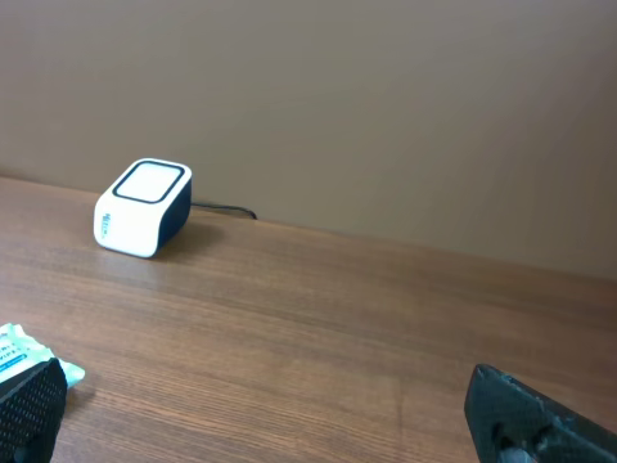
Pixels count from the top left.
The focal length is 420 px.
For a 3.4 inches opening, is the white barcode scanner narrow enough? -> no
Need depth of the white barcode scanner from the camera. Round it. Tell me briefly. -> Estimated at 19 inches.
